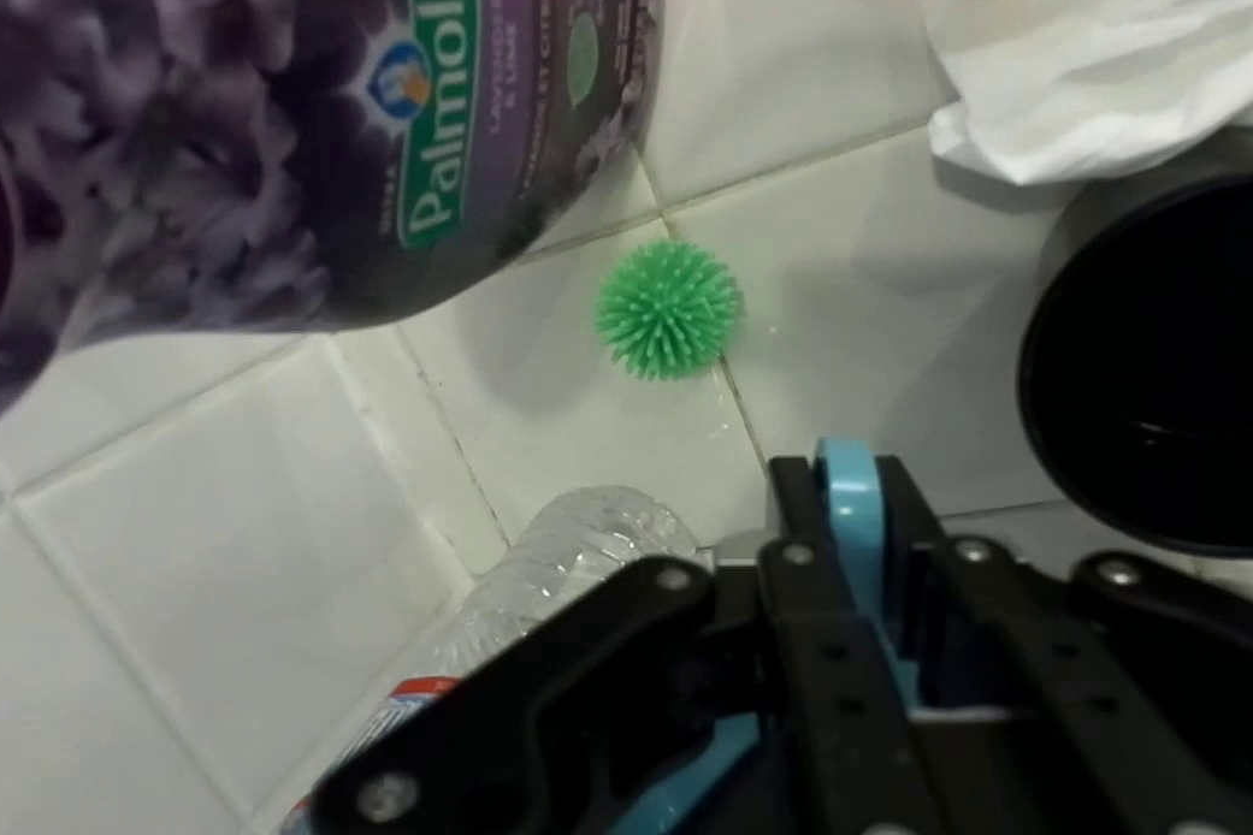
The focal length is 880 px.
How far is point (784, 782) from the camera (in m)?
0.086
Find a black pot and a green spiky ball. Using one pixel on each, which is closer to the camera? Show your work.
Black pot: pixel (1241, 365), depth ≈ 20.3 cm
Green spiky ball: pixel (667, 308), depth ≈ 23.4 cm
Compare the depths: 20.3 < 23.4
Closer to the camera: black pot
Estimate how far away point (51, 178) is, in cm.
9.2
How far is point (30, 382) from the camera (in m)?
0.102
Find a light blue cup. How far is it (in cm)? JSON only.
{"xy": [853, 504], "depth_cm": 15.0}
